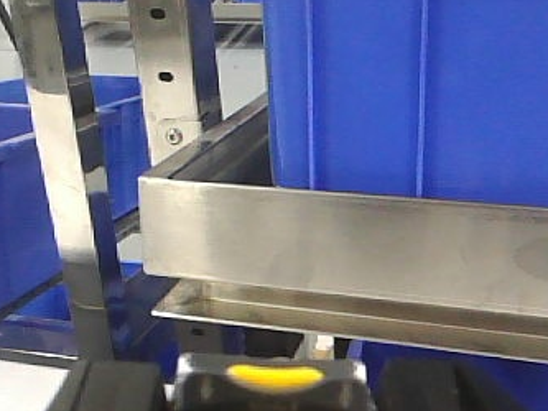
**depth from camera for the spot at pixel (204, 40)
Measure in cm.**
Its depth is about 63.9 centimeters.

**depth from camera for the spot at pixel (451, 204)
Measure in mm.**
It's about 478 millimeters away.

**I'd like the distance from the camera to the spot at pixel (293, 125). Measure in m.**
About 0.504 meters.

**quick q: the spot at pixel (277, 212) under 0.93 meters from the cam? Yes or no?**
yes

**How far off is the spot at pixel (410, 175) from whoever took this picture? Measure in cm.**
I'd estimate 49.3 centimeters.

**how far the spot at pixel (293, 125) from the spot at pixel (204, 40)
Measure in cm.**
About 17.0 centimeters, straight-line.

